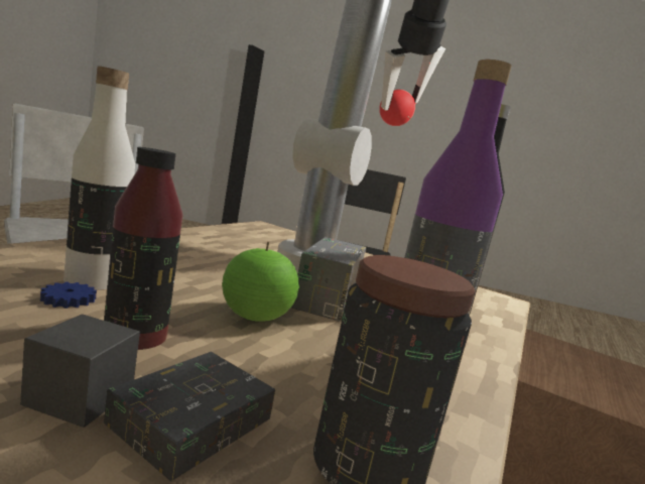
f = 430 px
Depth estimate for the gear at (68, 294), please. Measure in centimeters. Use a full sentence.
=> The camera is separated from the gear at (68, 294) by 42.5 centimetres.
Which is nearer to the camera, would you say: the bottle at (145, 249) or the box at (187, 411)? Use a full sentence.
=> For the bottle at (145, 249) versus the box at (187, 411), closer to the camera is the box.
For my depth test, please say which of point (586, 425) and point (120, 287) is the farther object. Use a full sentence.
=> Ranking point (586, 425) and point (120, 287) by depth, the farther comes out as point (586, 425).
